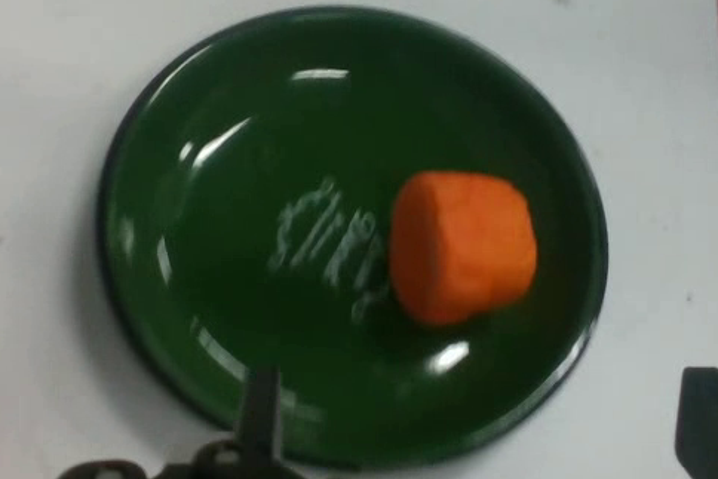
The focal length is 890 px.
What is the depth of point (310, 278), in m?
0.403
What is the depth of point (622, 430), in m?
0.392
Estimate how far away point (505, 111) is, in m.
0.435
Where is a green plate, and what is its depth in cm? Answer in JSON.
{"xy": [224, 128], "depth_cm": 42.4}
